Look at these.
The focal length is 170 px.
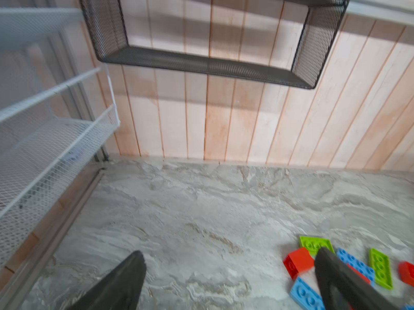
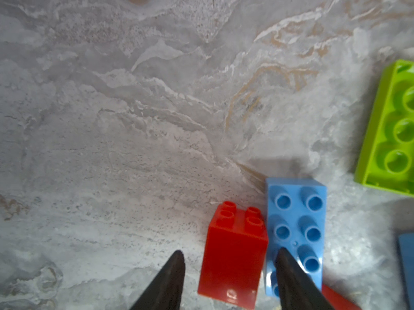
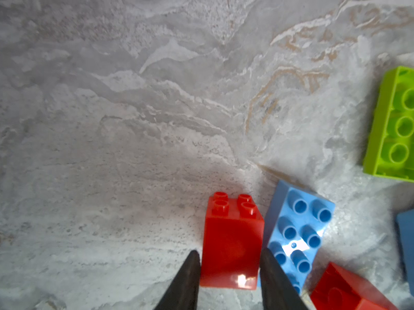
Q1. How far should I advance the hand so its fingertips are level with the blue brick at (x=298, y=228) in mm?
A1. 17 mm

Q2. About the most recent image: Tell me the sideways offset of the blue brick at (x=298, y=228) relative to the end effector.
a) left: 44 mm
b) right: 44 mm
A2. b)

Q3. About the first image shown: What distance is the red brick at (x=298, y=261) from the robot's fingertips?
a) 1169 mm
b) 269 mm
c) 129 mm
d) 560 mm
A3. b)

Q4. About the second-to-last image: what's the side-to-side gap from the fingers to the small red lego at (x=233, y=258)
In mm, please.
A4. Right: 3 mm

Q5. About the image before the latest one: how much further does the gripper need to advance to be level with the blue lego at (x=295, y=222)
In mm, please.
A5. 10 mm

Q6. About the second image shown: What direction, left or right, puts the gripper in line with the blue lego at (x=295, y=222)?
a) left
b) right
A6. b)

